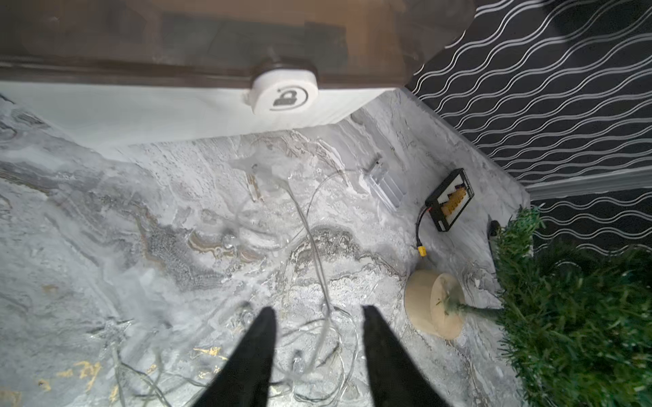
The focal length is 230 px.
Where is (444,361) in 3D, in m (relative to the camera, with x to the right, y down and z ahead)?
(0.222, 0.285, 0.411)

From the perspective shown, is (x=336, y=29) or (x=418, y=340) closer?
(x=336, y=29)

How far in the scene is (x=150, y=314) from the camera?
0.725ft

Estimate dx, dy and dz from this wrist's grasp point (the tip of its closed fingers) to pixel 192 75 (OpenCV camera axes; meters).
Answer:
(-0.080, -0.118, 0.046)

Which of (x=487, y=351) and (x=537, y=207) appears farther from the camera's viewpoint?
(x=537, y=207)

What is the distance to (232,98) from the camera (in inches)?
6.94

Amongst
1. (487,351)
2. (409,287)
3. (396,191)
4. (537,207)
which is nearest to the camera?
(409,287)

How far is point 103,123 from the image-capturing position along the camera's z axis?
170 mm

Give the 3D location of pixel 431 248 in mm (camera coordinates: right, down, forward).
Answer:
(214, 102, 444)

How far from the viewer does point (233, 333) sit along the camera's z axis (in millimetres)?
254

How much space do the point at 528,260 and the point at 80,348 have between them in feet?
1.406

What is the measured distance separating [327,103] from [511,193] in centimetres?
68.3

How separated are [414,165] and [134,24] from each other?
17.64 inches

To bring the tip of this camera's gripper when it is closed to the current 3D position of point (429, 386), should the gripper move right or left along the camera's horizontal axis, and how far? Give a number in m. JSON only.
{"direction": "right", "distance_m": 0.028}

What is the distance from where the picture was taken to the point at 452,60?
0.437 meters

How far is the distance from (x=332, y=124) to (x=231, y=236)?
0.727 feet

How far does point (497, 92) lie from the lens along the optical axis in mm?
479

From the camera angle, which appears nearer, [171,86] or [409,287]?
[171,86]

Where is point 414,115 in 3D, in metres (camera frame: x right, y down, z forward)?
(0.197, -0.154, 0.484)

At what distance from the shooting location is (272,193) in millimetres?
302

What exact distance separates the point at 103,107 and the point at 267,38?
0.384ft

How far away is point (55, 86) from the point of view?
119 millimetres

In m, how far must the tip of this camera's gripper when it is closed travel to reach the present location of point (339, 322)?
0.256

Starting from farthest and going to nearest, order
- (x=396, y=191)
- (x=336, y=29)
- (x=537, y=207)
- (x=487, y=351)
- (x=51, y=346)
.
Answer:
(x=537, y=207)
(x=487, y=351)
(x=396, y=191)
(x=51, y=346)
(x=336, y=29)

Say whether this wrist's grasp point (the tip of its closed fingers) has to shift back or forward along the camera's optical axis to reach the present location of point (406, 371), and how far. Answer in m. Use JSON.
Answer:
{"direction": "back", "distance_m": 0.030}

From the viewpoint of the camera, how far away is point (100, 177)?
0.718 ft

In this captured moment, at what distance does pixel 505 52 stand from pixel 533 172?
44.3 centimetres
